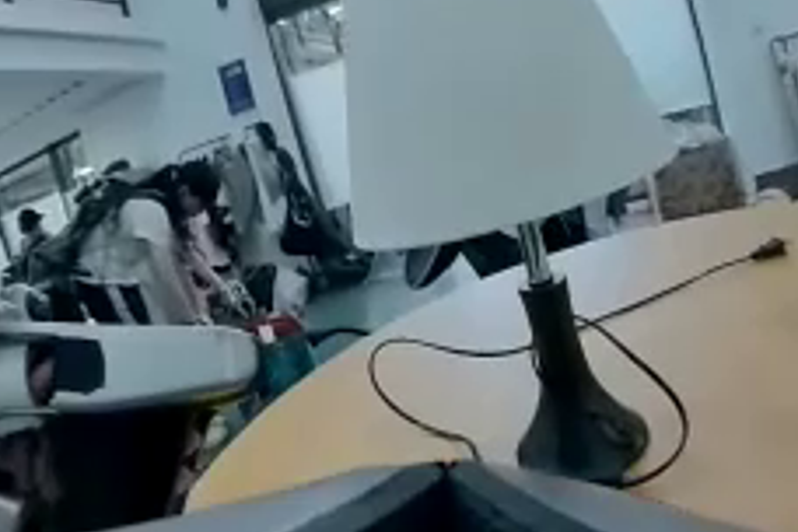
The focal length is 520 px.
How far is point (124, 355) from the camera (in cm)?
15.5
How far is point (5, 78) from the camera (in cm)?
309.9
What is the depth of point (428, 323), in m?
0.703
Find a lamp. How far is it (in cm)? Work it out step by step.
Position in the image: (519, 78)
Endpoints: (355, 203), (624, 188)
Span in the image = √((624 − 355)² + (203 − 188)²) = 269 px
Physical span ≈ 14.3 cm
Depth = focal length × physical span / span in the image = 520 × 14.3 / 269 = 27.6 cm
